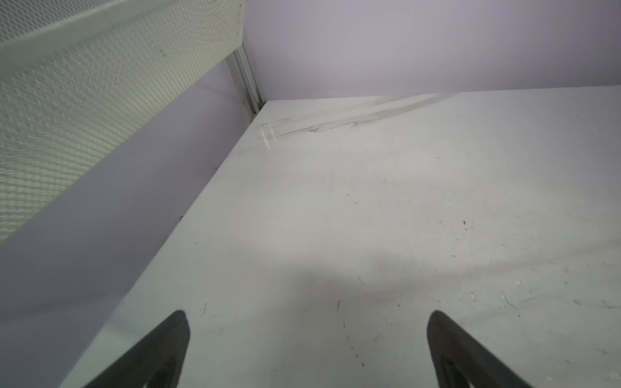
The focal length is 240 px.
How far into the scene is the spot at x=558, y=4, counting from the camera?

11 inches

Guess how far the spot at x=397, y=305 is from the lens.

7 inches

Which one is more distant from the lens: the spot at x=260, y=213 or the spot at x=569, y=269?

the spot at x=260, y=213

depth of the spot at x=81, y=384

7 inches

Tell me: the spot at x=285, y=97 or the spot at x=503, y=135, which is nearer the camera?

the spot at x=503, y=135

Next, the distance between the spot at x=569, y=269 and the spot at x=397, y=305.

5 inches

